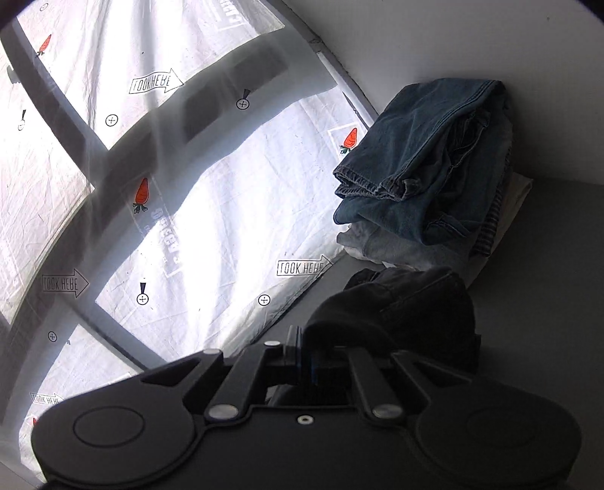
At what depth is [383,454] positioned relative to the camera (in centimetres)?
4.3

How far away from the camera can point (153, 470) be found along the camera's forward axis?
0.034 m

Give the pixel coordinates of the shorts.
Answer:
[408,313]

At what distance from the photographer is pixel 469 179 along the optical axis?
322mm

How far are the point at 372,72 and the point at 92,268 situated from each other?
30.42 inches

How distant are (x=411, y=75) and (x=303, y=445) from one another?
63.1 cm

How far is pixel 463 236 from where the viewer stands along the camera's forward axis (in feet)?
1.002

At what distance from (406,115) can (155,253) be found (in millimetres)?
560

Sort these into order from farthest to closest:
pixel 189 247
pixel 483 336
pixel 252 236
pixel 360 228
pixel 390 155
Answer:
pixel 252 236, pixel 189 247, pixel 360 228, pixel 390 155, pixel 483 336

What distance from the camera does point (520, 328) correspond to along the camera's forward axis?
26.8 centimetres

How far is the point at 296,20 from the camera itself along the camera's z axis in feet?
1.654

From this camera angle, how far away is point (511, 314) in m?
0.290

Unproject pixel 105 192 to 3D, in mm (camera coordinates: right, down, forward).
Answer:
(-425, -145, 463)

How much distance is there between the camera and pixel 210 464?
3.9 centimetres

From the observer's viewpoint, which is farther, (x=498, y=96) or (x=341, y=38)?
(x=341, y=38)

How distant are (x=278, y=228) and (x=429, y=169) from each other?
0.401m

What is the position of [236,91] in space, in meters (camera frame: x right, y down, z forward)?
(-0.156, -0.371, 0.517)

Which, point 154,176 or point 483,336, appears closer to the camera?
point 483,336
